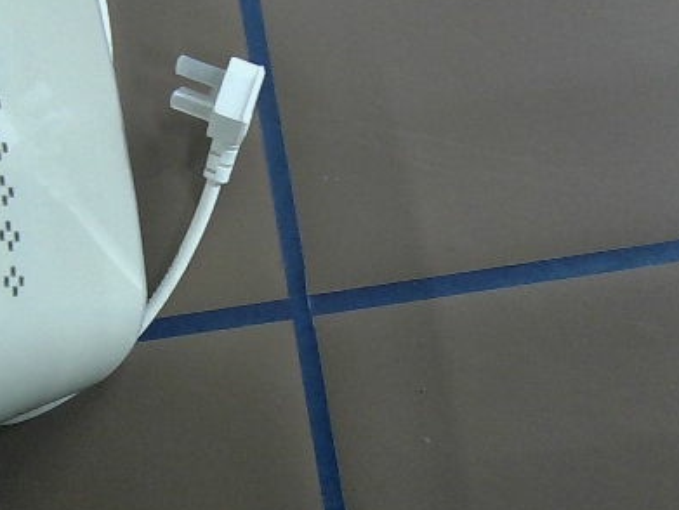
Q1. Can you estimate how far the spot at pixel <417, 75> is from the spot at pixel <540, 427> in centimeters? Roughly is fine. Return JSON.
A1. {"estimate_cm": 17}

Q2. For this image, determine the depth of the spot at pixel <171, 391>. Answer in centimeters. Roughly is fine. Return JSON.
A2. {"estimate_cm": 38}

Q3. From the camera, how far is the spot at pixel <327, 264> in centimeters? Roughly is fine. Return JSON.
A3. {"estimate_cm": 38}

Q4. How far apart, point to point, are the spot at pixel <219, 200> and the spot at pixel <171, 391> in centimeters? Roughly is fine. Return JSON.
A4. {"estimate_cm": 9}

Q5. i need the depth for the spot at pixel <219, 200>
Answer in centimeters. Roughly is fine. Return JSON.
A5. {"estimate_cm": 38}

